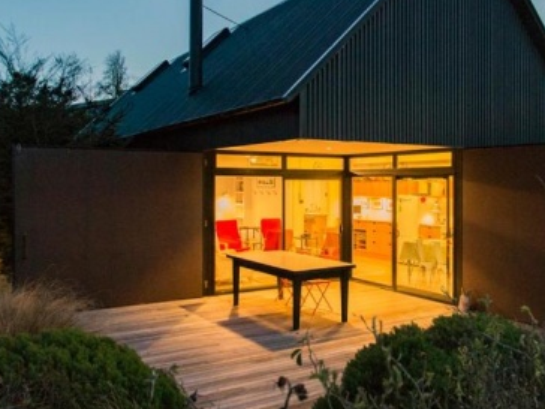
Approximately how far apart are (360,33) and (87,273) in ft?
18.9

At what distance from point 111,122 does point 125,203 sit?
10.3 ft

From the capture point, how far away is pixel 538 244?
7896mm

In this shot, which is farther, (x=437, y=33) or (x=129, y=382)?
(x=437, y=33)

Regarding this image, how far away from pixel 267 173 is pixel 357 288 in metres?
2.85

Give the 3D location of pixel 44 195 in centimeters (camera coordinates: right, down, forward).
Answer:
(-354, -15, 914)

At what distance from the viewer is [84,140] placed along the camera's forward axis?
11.5 m

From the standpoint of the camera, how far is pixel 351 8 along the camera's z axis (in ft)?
29.8

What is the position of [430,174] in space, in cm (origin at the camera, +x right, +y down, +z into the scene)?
(277, -53, 971)

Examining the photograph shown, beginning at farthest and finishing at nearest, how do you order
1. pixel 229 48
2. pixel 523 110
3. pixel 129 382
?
1. pixel 229 48
2. pixel 523 110
3. pixel 129 382

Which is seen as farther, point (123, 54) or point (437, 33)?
point (123, 54)

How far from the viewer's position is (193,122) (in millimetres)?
10342

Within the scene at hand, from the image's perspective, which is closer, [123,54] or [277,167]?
[277,167]

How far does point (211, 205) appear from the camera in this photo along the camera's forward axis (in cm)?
1058

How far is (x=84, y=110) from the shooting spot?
470 inches

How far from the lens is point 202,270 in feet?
34.4

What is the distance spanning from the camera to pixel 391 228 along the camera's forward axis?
1059 centimetres

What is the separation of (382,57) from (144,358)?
5.39 m

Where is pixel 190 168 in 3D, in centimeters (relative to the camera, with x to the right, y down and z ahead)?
(-146, -66, 1037)

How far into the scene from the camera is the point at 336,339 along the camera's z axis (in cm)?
745

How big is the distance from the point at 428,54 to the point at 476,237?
10.0 ft

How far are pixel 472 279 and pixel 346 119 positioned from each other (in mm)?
3405

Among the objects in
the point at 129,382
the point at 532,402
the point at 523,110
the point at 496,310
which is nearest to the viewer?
the point at 532,402
